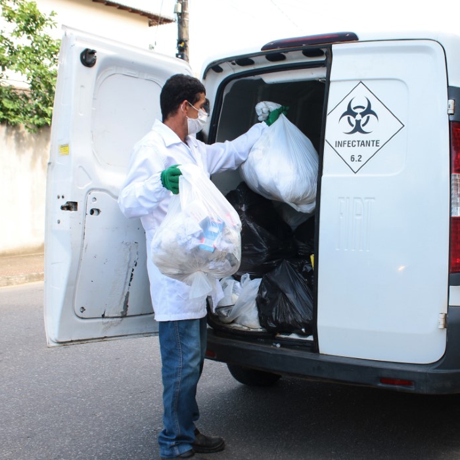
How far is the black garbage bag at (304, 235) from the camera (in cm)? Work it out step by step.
Edges: (309, 217), (308, 256)
Actual size: about 24.9 cm
Size in pixels = sqrt((309 - 308)^2 + (256 - 217)^2) = 39 px
Focal length: about 630 px
Distance = focal length * actual size / size in pixels = 630 * 24.9 / 39 = 402.2 cm
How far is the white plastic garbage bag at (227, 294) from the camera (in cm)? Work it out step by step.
Edges: (232, 276), (215, 312)
Actual size: about 24.1 cm
Size in pixels = sqrt((232 - 215)^2 + (312 - 276)^2) = 40 px
Distance = focal length * actual size / size in pixels = 630 * 24.1 / 40 = 379.6 cm
